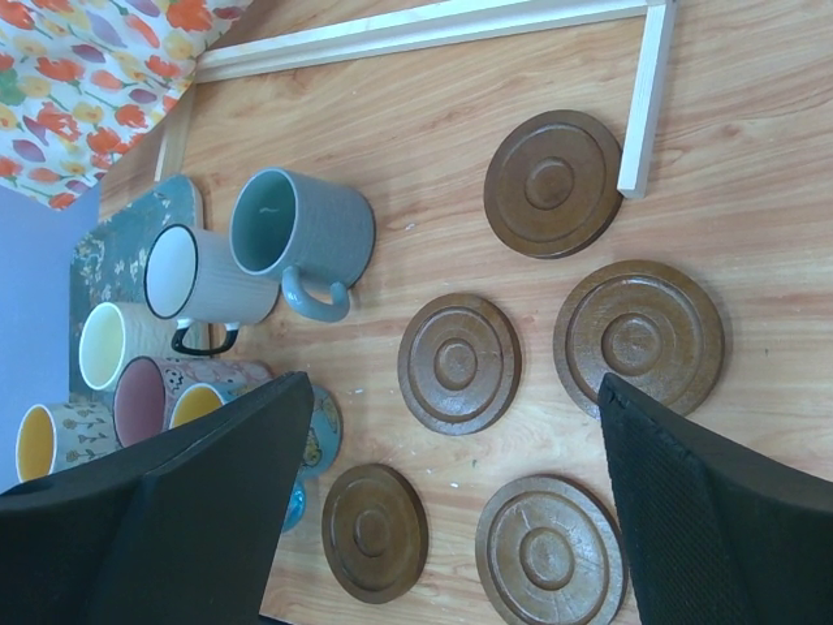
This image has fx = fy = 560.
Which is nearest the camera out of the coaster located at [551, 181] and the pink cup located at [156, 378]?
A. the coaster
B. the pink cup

A. the coaster

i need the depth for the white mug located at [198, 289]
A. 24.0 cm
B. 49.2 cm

B. 49.2 cm

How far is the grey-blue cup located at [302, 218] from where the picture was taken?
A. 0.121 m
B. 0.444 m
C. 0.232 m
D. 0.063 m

B. 0.444 m

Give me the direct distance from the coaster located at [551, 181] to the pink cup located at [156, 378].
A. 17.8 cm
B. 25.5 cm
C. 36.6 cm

C. 36.6 cm

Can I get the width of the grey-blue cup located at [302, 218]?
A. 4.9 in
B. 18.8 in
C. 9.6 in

A. 4.9 in

